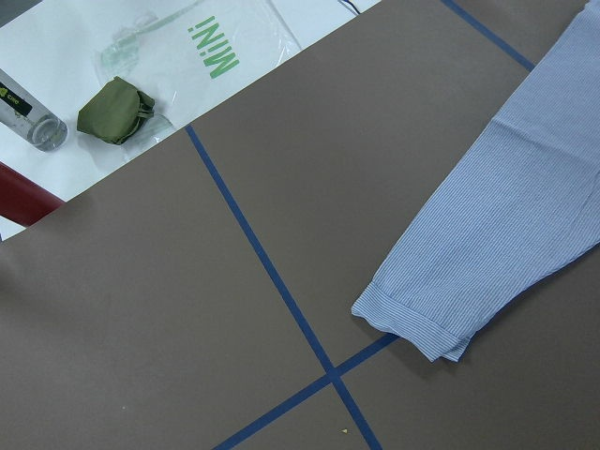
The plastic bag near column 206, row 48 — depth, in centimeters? 82.0 centimeters
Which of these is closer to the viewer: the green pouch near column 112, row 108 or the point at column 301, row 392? the point at column 301, row 392
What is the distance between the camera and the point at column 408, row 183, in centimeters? 50.9 centimeters
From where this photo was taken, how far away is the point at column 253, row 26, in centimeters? 81.3 centimeters
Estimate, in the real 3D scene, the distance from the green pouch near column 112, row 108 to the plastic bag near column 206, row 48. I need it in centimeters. 20.8 centimeters
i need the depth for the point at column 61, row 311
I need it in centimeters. 54.5 centimeters
